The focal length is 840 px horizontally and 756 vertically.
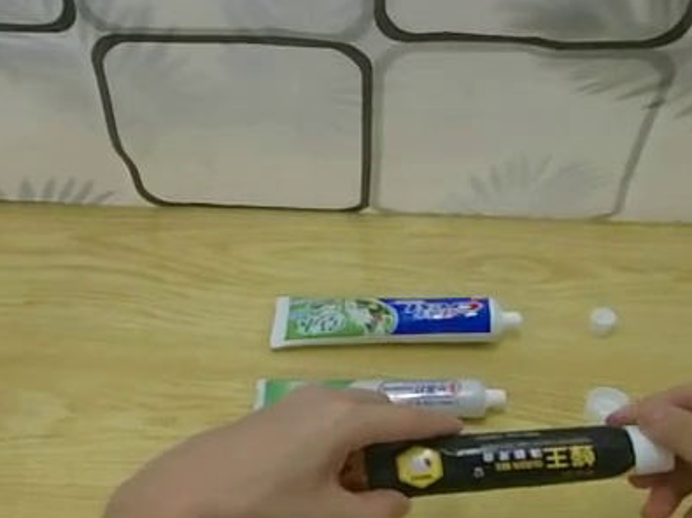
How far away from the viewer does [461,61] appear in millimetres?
561

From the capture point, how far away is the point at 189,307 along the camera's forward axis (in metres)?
0.621

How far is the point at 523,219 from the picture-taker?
0.697 meters

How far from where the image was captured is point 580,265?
647 mm

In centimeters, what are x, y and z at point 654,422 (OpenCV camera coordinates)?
(14.6, 8.6, 40.7)

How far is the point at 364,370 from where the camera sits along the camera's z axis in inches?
22.81

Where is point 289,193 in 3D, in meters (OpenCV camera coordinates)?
(-0.046, -0.058, 0.672)

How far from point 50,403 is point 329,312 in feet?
0.667

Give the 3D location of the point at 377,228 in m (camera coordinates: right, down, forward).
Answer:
(0.025, -0.028, 0.693)

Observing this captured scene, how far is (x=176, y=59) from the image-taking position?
0.575m

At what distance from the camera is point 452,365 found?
0.581 meters

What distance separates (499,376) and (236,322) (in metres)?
0.190

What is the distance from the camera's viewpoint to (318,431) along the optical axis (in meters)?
0.366

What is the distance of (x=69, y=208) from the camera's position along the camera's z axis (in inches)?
27.74
